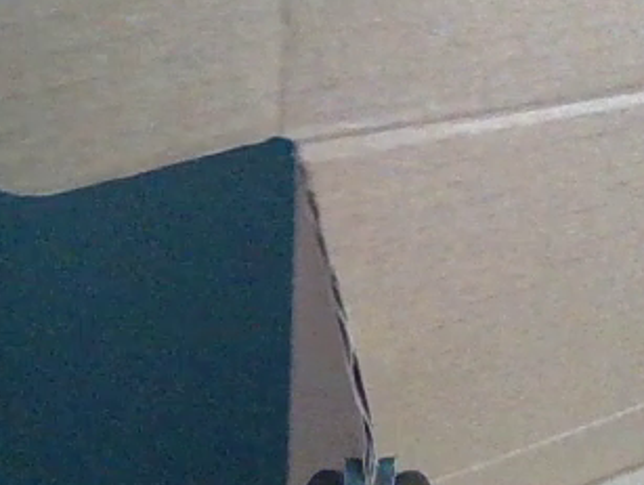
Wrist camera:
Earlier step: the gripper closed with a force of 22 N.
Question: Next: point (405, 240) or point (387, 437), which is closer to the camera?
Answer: point (405, 240)

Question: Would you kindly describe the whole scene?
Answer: The view is a close-up of tan cardboard panels with creases and a thin cut edge running down the middle. A plain dark blue-green area fills the lower left. The tips of a gripper are visible at the bottom, meeting the cardboard edge.

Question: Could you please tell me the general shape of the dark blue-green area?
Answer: Roughly four-sided, with an uneven top edge

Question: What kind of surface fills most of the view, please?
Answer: Tan cardboard panels

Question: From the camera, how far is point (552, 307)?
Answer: 15.7 cm

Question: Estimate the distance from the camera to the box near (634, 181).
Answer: 14.1 cm

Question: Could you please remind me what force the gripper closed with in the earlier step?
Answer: The gripper closed with a force of 22 N.

